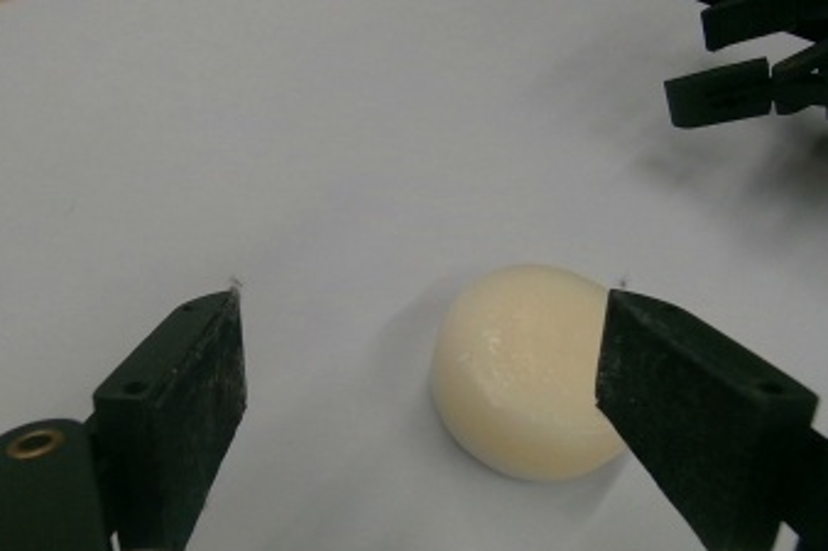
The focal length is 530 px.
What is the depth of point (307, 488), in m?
0.159
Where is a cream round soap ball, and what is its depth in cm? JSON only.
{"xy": [523, 329], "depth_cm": 15.4}
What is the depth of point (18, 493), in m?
0.056
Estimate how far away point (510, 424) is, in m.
0.142
